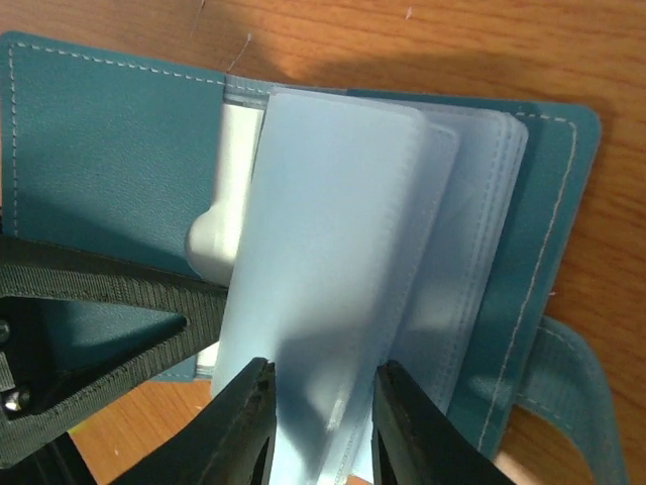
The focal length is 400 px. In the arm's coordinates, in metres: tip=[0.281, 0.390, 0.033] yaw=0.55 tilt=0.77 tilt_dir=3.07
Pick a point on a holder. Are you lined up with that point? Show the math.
Holder: at (102, 152)
Going straight down, the gripper lands at: (328, 375)
Error right in the image ≈ -0.060 m
Error up in the image ≈ 0.058 m
Image right, in the arm's axes = (cos(yaw), sin(yaw)) = (cos(0.55), sin(0.55)) = (0.853, 0.523)
Image up, in the arm's axes = (-sin(yaw), cos(yaw)) = (-0.523, 0.853)
Move = error right × image right + error up × image up = -0.060 × (0.853, 0.523) + 0.058 × (-0.523, 0.853) = (-0.082, 0.018) m
New position = tip + move = (0.281, 0.390) + (-0.082, 0.018) = (0.199, 0.408) m
Length of the move = √((-0.082)² + 0.018²) = 0.084 m
Lined up (within 0.02 m)? 0.084 ≥ 0.02, so no
